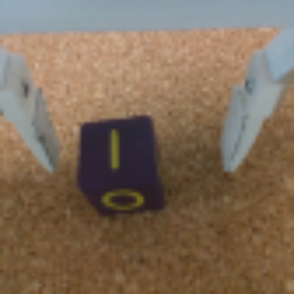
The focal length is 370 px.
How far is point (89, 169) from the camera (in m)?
0.156
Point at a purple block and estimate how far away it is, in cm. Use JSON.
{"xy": [117, 173], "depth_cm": 15.4}
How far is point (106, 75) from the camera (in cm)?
23.6
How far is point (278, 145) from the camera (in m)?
0.197
